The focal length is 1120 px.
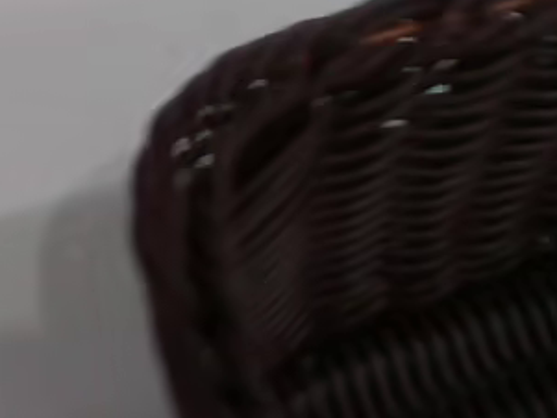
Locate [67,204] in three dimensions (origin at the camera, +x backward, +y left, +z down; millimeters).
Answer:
(-321, 61, -1)

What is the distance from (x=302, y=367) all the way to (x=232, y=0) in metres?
0.121

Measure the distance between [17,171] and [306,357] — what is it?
9.8 cm

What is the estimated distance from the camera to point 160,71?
34.4cm

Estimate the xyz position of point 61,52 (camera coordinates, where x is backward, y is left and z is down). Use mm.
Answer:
(-339, 65, -47)

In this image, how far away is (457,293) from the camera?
33.3 cm

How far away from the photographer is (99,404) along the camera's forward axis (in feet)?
0.984

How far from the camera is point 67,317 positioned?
1.009ft

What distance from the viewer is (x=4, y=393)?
0.295 metres

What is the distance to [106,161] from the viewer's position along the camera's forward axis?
1.077ft

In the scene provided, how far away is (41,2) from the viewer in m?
0.345

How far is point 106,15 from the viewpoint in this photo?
34.8 centimetres

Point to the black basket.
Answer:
(502, 346)
